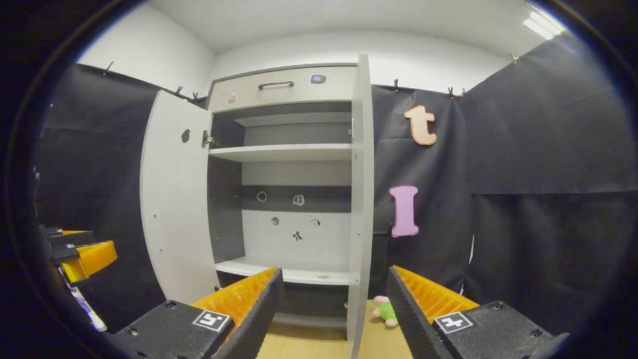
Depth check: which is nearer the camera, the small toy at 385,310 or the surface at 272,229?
The small toy at 385,310
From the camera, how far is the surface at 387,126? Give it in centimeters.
106.3 centimeters
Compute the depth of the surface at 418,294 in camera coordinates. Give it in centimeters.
9.4 centimeters
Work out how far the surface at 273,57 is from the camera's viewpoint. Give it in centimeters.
146.1 centimeters
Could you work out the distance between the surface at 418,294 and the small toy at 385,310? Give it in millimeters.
720 millimeters
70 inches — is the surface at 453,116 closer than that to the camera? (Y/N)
Y
